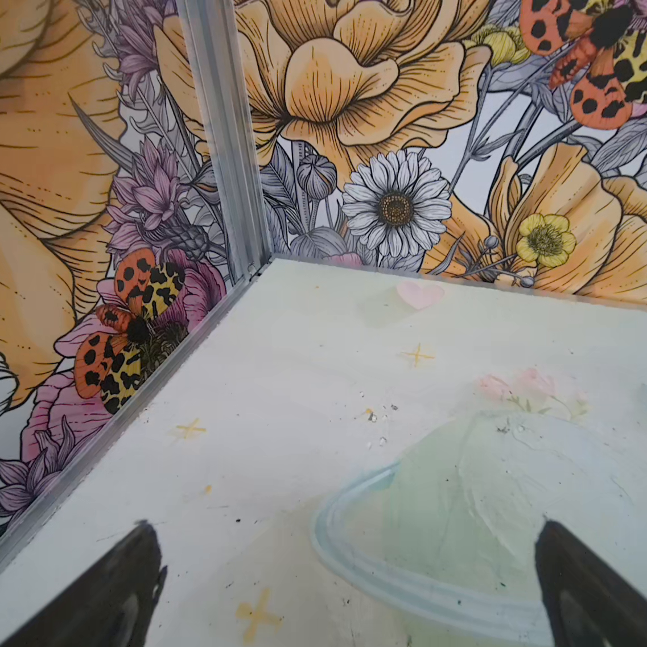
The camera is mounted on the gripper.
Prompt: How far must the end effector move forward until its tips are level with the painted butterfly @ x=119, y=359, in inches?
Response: About 10 in.

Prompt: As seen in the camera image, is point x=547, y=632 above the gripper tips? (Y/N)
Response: N.

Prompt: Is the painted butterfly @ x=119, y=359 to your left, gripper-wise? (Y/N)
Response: Y

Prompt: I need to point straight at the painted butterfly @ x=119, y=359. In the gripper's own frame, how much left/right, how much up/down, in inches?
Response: Left by 9 in, down by 4 in.

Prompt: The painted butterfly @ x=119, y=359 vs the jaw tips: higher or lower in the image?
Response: Higher.

